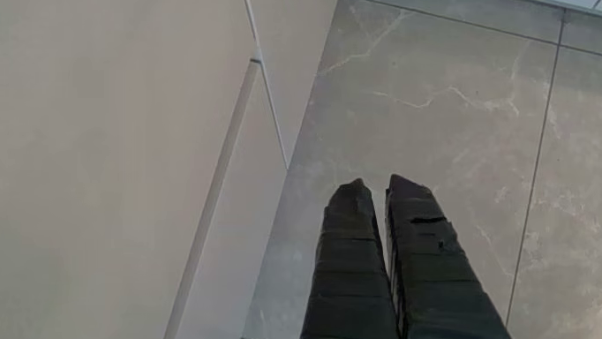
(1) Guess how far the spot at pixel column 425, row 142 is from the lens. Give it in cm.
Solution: ~88.1 centimeters
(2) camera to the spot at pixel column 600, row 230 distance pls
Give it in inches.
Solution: ~33.3 inches
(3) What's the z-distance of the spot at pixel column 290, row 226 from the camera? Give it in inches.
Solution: ~33.4 inches
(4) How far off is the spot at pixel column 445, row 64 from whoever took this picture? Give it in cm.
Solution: ~91.2 centimeters
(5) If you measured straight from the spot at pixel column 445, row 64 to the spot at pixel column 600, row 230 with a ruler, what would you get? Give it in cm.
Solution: ~34.8 centimeters
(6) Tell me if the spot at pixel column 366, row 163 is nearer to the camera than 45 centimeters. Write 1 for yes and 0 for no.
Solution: 0
